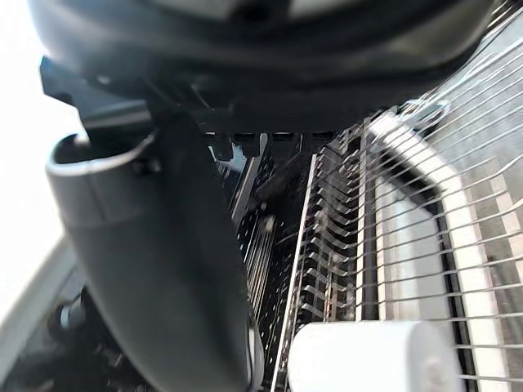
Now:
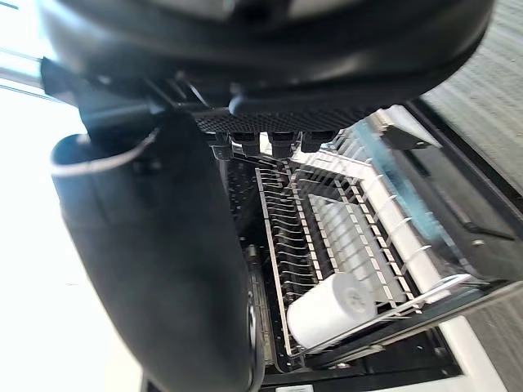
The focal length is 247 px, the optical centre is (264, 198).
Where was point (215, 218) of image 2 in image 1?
on the gripper
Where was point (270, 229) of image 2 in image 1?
[307, 203]
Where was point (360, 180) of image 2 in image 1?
[440, 189]
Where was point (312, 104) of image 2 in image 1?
on the gripper
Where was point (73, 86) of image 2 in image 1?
on the gripper
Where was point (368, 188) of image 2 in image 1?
[449, 202]
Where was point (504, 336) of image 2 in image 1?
out of view
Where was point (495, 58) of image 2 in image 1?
out of view
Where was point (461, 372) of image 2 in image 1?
out of view
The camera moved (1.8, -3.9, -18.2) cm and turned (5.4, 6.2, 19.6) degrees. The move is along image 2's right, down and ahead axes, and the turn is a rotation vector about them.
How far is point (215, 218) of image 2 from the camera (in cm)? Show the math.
Match in image 1: it moves with the camera, so can't triangulate
Depth ≈ 6.6 cm
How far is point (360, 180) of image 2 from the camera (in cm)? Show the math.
Match in image 1: (440, 189)
Lens distortion: small
Corrected for the turn = (440, 189) rotated by (-5.4, -6.2, -19.6) degrees = (393, 162)
Parallax in x = 393 - 360 = 33 px
Pixels from centre = 393 - 264 = 129 px
Depth = (focal length * move right - pixels from centre * move ahead) / parallax = (247 * 1.8 - 129 * (-18.2)) / 33 = (444.6 - (-2347.8)) / 33 = 2792.4 / 33 = 84.6 cm
